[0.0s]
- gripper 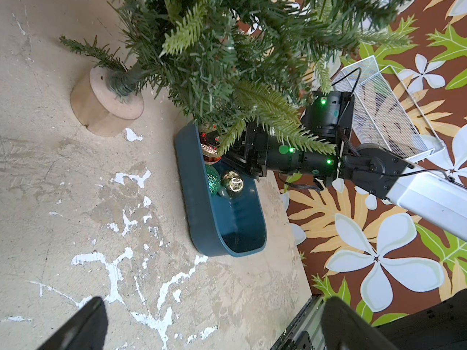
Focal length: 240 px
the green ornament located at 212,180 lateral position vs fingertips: left: 0.005 metres
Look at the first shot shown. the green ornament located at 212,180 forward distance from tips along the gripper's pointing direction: 0.291 metres
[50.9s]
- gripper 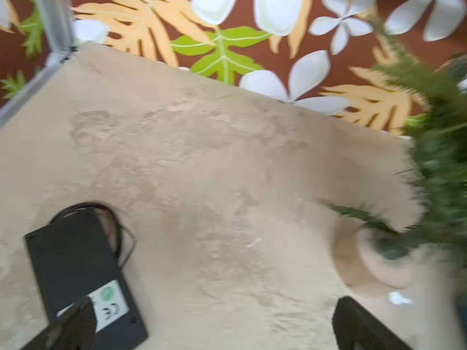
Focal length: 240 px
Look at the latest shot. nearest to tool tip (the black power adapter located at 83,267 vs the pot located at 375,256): the black power adapter
